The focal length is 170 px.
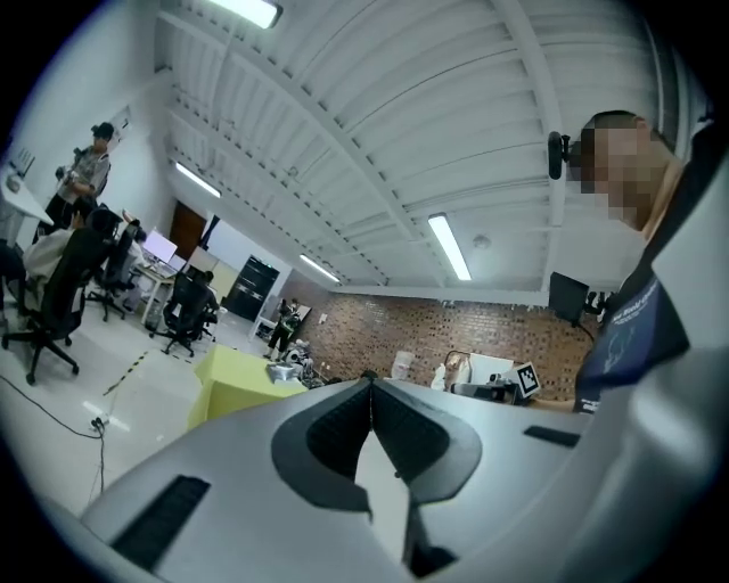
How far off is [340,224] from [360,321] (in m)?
2.247

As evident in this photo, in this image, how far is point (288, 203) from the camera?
8.183ft

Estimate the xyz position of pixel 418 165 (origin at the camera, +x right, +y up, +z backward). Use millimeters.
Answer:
(518, 1300, -1493)

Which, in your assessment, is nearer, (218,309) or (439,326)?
(218,309)

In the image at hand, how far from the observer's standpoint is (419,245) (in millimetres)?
2404

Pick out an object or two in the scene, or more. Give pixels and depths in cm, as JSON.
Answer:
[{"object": "table", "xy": [234, 383], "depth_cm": 63.8}]

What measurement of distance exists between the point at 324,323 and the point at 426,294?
3090mm

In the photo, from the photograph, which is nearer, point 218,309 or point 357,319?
point 218,309

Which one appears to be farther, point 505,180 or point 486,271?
point 486,271

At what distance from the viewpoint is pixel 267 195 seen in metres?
2.747

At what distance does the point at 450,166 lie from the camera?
4.479ft

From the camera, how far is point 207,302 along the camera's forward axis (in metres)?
1.941

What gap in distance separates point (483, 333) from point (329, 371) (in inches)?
132.88

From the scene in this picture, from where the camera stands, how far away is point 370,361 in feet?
10.986

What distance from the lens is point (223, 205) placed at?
3.174 metres

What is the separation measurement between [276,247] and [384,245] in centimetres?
309.0

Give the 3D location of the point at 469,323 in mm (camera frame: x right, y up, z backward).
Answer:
(1624, -498, -2498)

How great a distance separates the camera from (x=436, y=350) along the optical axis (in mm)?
2642
